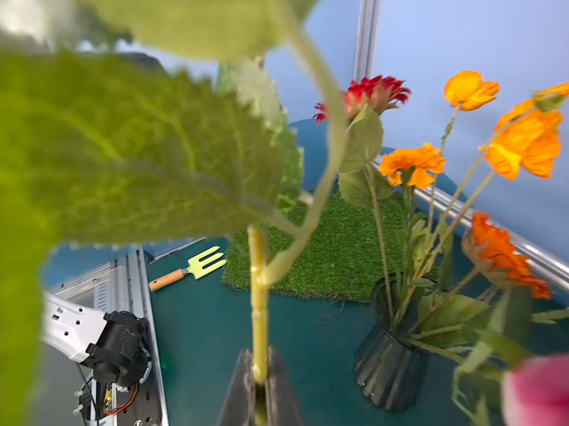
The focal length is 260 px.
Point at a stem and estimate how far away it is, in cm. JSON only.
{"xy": [369, 168], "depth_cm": 31.5}
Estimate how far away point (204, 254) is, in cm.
72.9
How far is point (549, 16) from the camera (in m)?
0.390
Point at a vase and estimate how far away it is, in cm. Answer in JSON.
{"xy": [390, 365], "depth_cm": 36.4}
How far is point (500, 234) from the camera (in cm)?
25.6
